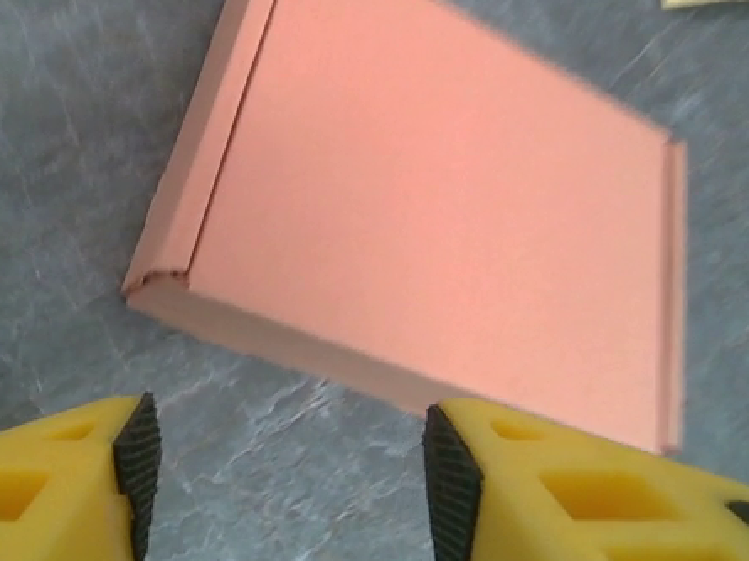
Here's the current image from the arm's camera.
[request] how much distance between gripper fingers and the pink box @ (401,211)
Answer in inches. Reply in plain English.
[reply] 3.1 in, roughly.
